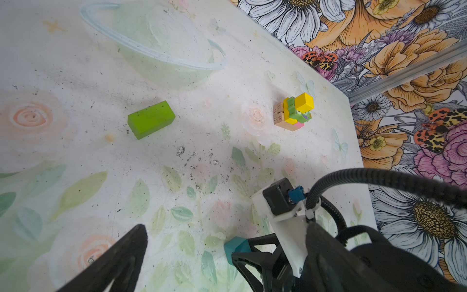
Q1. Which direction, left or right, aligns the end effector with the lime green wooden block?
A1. left

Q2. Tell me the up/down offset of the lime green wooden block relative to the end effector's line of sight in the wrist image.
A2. 0.4 centimetres up

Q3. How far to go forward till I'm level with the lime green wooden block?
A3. 17.1 centimetres

